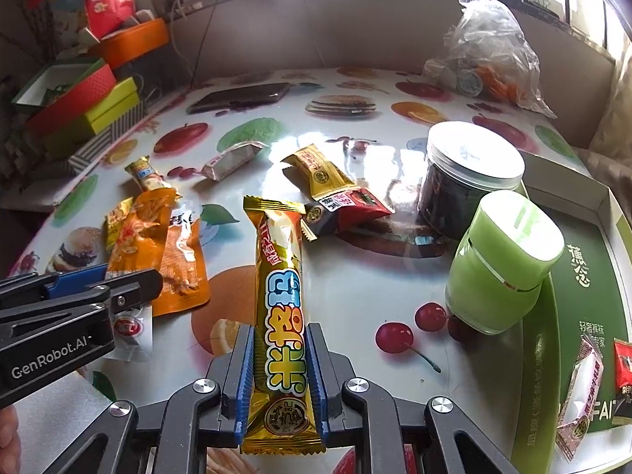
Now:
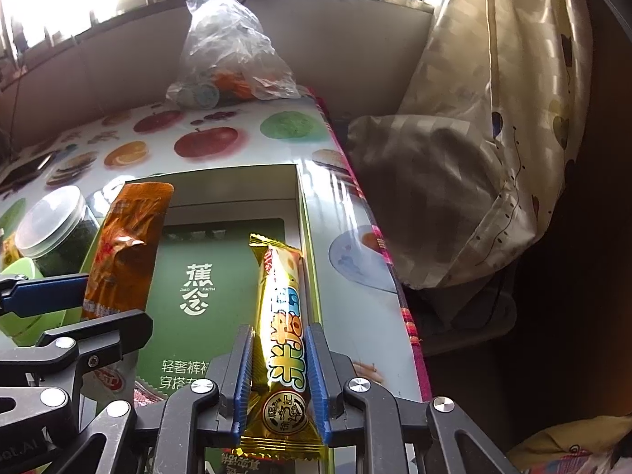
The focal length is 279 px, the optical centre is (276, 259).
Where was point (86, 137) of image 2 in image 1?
[328, 81]
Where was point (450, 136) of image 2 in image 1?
[629, 185]
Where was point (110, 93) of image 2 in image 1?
[340, 47]
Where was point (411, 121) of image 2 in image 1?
[603, 161]
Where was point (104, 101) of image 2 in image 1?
[331, 52]
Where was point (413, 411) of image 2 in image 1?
on the gripper
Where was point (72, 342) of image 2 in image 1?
moved
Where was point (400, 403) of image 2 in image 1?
on the gripper
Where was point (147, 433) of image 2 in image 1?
on the gripper
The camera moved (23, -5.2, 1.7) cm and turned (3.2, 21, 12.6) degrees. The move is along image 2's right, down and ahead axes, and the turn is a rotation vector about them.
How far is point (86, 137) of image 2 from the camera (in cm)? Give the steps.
Match in image 1: (328, 81)
Lens distortion: too large to triangulate
Depth by eye ≈ 39.8 cm
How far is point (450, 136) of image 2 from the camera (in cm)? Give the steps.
Match in image 1: (629, 185)
Lens distortion: too large to triangulate
Depth by eye ≈ 36.8 cm
